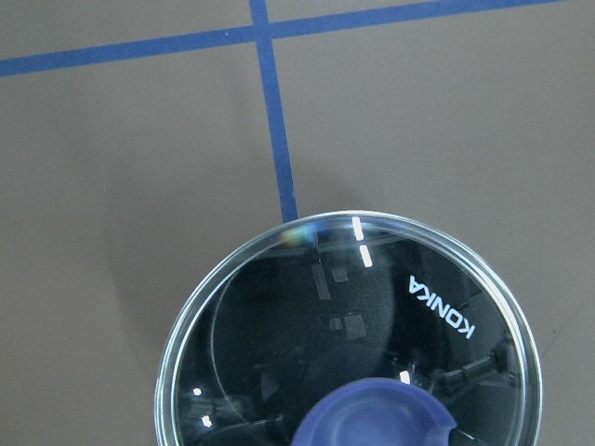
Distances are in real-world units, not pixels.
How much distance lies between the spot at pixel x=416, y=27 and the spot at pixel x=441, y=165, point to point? 0.090 meters
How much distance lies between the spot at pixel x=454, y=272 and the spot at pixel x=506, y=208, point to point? 0.084 meters
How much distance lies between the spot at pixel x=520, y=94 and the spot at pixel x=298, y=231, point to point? 0.177 meters
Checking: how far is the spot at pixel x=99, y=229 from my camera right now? 0.272 meters
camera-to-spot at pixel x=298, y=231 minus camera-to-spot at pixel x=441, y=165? -0.053 meters
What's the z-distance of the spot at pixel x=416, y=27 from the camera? 0.275 meters
